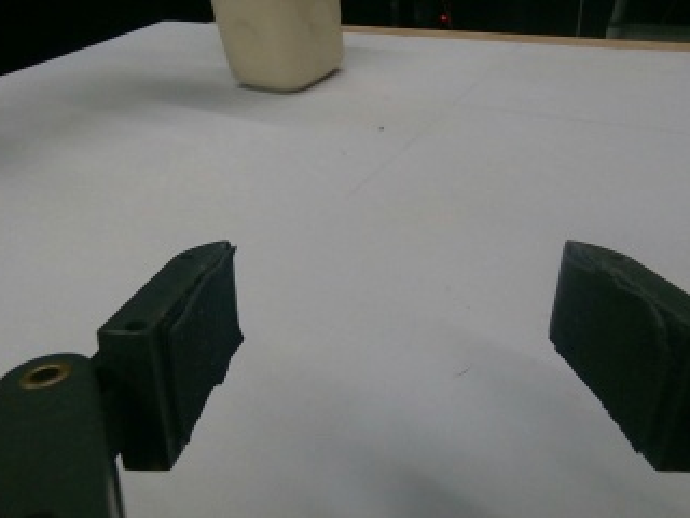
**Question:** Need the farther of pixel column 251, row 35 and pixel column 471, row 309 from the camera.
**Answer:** pixel column 251, row 35

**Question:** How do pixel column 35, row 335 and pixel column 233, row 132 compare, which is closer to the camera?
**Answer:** pixel column 35, row 335

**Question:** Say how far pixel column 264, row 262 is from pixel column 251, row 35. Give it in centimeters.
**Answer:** 22.4

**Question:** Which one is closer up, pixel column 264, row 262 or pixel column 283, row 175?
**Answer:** pixel column 264, row 262

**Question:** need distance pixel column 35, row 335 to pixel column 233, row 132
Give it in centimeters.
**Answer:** 18.7

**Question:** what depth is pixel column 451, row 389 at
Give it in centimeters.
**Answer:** 15.4

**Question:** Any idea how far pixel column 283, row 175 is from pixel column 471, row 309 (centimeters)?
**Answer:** 14.4

